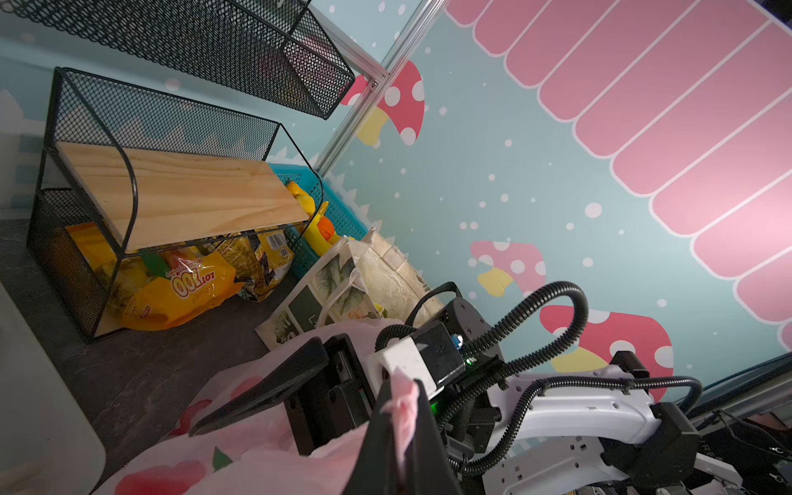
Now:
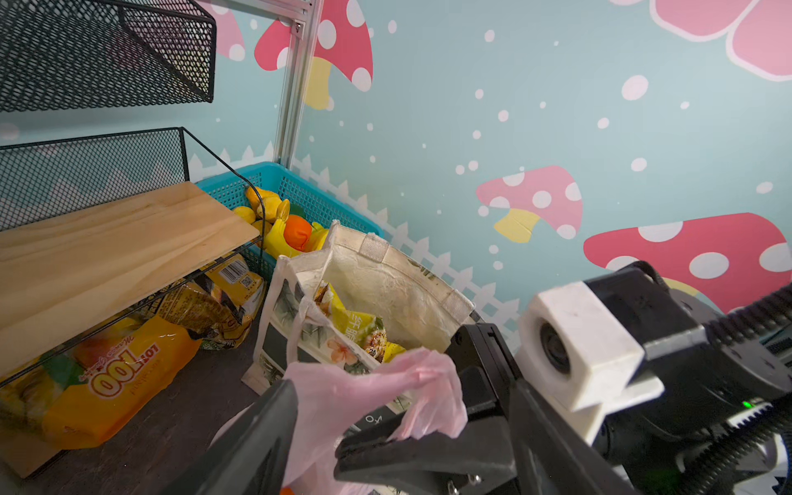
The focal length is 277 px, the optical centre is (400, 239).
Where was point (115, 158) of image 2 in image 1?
[218, 126]
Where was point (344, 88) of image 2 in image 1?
[392, 137]
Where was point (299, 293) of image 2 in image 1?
[349, 266]
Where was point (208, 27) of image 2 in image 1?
[348, 79]
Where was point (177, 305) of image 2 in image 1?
[231, 251]
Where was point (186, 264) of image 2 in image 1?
[261, 220]
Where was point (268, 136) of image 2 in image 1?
[318, 149]
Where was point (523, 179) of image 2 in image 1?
[507, 247]
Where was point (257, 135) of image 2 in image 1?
[311, 145]
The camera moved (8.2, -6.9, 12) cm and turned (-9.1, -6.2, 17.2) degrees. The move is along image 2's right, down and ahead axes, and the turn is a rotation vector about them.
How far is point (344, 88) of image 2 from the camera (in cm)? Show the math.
In image 1: (392, 137)
Lens distortion: small, but non-square pixels can throw off triangulation
Estimated depth ≈ 59.8 cm
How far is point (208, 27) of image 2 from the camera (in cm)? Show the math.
In image 1: (348, 79)
Lens distortion: small, but non-square pixels can throw off triangulation
Estimated depth ≈ 27.7 cm
